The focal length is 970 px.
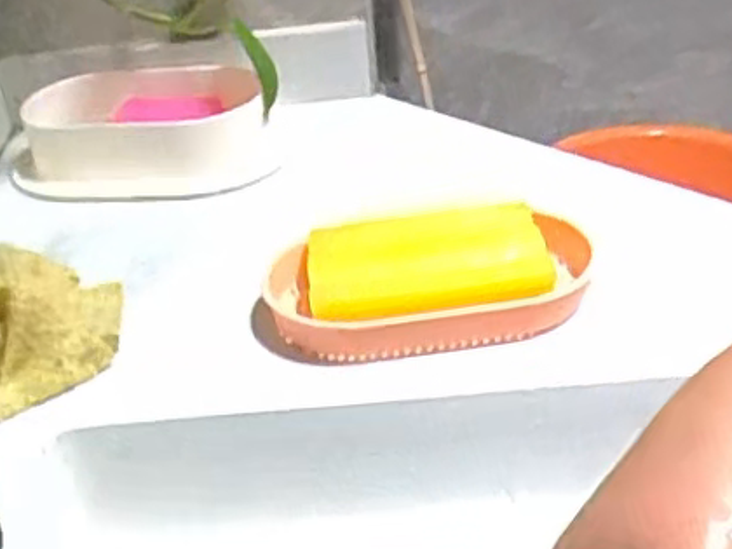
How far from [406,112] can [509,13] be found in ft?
2.954

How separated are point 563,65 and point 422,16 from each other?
0.241 m

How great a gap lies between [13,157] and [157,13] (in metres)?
0.133

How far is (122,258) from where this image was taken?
0.579 meters

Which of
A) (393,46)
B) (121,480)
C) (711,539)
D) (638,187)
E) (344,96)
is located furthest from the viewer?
(393,46)

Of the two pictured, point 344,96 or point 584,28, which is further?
point 584,28

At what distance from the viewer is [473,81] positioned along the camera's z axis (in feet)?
4.941

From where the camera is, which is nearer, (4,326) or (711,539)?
(711,539)

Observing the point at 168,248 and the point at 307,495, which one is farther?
the point at 168,248

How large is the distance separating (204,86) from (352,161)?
0.362 feet

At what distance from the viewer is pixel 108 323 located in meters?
0.442

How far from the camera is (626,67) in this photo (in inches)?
59.63

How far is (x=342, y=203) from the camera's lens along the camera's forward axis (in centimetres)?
59.2

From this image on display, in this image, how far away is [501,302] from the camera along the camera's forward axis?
41.8 cm

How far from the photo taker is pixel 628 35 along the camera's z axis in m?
1.497

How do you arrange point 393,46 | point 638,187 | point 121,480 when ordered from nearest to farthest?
point 121,480
point 638,187
point 393,46

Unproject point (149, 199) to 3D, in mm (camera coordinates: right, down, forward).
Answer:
(-128, -44, 571)

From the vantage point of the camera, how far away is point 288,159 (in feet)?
1.917

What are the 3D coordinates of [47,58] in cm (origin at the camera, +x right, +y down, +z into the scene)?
(-21.4, -14.4, 65.8)

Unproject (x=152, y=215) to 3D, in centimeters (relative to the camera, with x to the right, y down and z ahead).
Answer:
(-12.6, -3.5, 57.3)

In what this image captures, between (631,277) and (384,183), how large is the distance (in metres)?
0.154

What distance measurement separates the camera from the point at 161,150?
0.569 metres

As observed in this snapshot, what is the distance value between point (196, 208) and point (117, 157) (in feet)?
0.175
